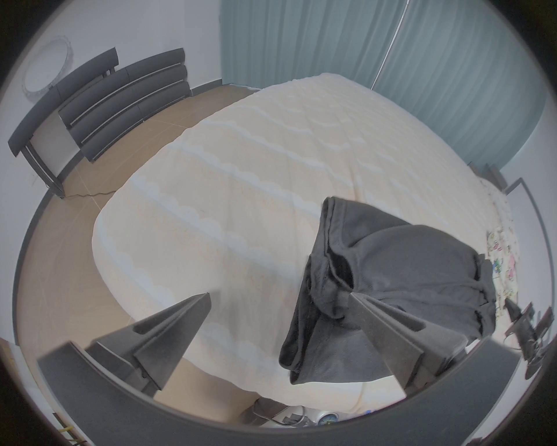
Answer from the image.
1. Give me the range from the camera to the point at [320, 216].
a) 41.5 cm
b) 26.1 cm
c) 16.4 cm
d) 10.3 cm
c) 16.4 cm
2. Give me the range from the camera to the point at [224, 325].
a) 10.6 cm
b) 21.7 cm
a) 10.6 cm
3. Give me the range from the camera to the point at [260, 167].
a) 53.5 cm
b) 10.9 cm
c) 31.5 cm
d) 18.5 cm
d) 18.5 cm
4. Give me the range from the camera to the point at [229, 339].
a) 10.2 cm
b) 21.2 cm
a) 10.2 cm
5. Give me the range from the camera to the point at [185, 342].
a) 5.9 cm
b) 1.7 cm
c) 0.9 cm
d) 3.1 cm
a) 5.9 cm
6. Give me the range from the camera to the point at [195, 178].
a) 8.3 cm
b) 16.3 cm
b) 16.3 cm
